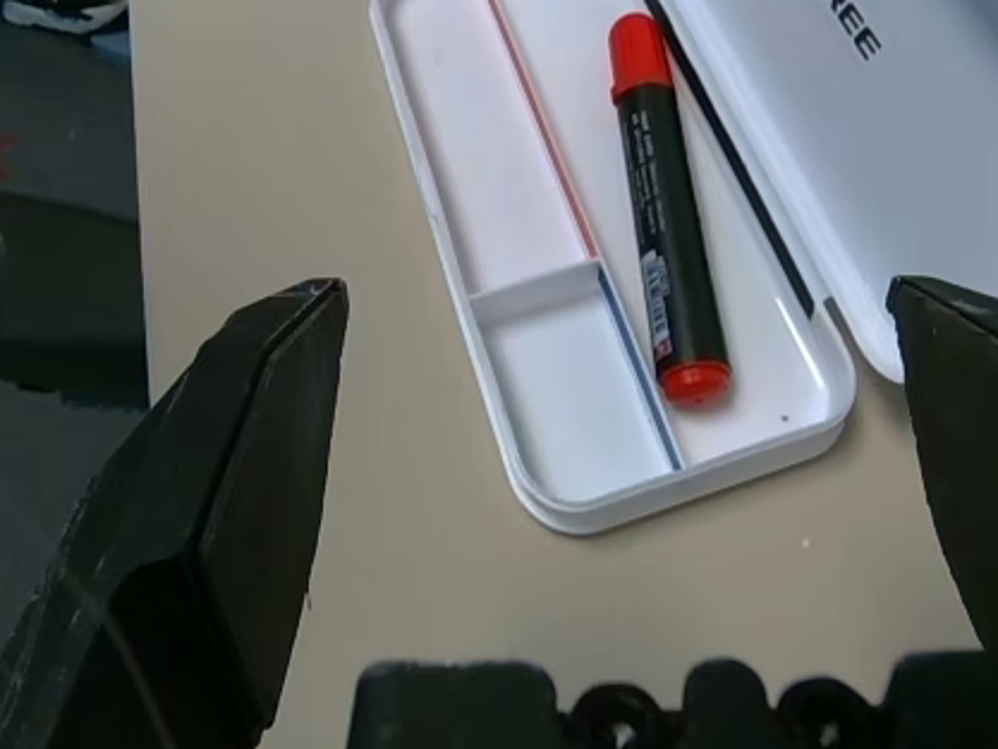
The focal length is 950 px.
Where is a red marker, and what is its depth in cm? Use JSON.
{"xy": [690, 352], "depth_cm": 22.8}
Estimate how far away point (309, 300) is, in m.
0.110
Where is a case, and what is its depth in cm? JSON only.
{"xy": [898, 113], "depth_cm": 21.3}
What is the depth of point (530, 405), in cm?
23.7
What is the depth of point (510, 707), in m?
0.060
